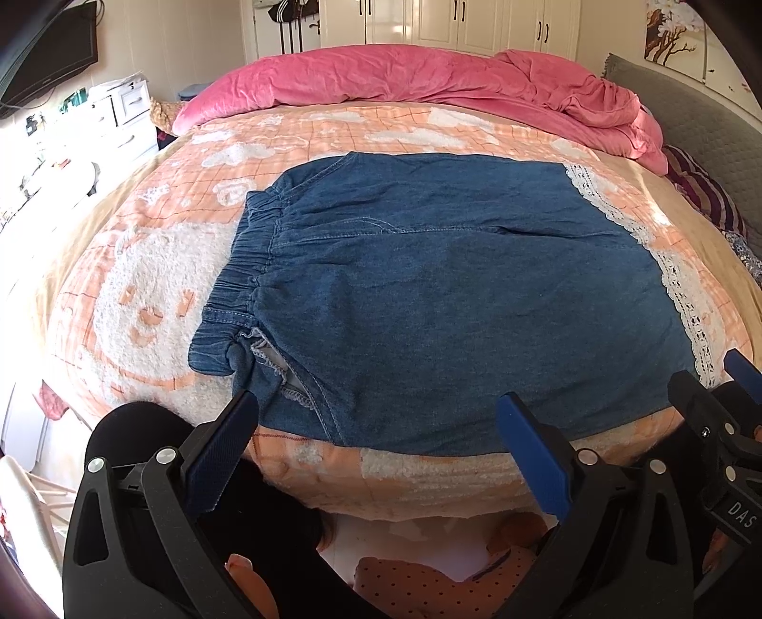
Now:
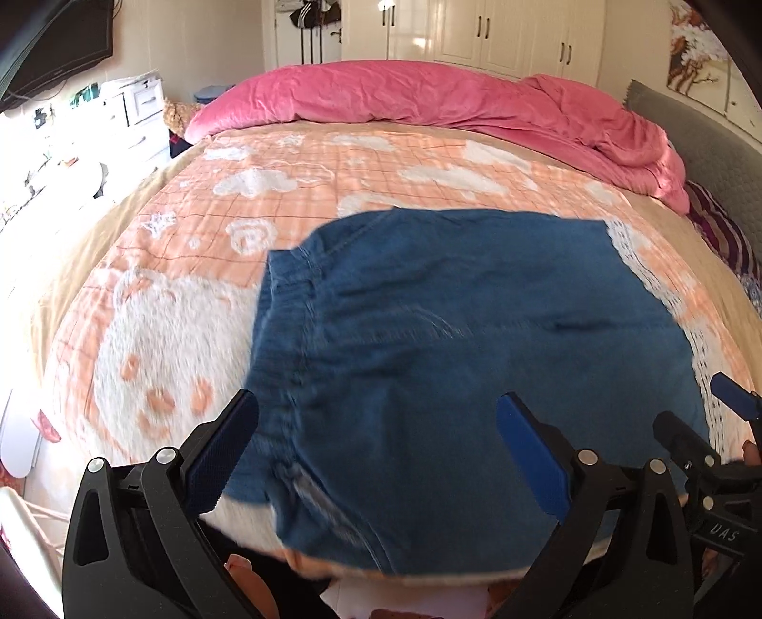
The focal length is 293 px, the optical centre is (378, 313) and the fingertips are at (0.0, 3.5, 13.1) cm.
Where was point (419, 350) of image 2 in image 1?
[365, 243]
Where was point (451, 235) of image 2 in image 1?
[404, 172]
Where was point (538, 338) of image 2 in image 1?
[480, 236]
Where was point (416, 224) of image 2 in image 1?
[372, 165]
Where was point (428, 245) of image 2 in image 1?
[382, 178]
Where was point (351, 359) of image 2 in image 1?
[309, 253]
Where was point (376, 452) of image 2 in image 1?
[324, 316]
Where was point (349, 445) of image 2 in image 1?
[301, 311]
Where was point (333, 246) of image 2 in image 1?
[300, 183]
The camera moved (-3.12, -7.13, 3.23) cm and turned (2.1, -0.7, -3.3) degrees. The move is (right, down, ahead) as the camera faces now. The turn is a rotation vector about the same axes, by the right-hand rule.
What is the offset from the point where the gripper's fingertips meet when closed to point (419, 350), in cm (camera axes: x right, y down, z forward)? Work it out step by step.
Same point in image 1: (365, 243)
Lens distortion: small
With the camera's turn undone = (365, 243) rotated by (-2.1, 0.7, 3.3) degrees = (372, 254)
Shift in y = 254 - 350 = -96 px
Pixels from centre = 254 - 313 = -59 px
Depth = (focal length * move down - pixels from centre * move ahead) / shift = (293 * (-7.13) - (-59) * 3.23) / (-96) = (-2089.09 - (-190.57)) / (-96) = -1898.52 / (-96) = 19.8 cm
Right of the camera = (x - centre x) * depth / focal length = (419 - 378) * 19.8 / 293 = 2.8 cm
Down from the camera = (y - centre y) * depth / focal length = (350 - 313) * 19.8 / 293 = 2.5 cm
Offset = (right, down, depth) - fingertips = (2.8, 2.5, 19.8) - (0.0, 3.5, 13.1) = (2.8, -1.0, 6.7) cm
Between the fingers? no
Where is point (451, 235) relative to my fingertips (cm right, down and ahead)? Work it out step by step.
Same point in image 1: (404, 172)
Lens distortion: too large to triangulate
Depth by eye ≈ 27.7 cm
Right of the camera ≈ 7.2 cm
Down from the camera ≈ -7.7 cm
Offset = (right, down, depth) - fingertips = (7.2, -7.7, 27.7) - (0.0, 3.5, 13.1) = (7.2, -11.2, 14.6) cm
Between the fingers? no
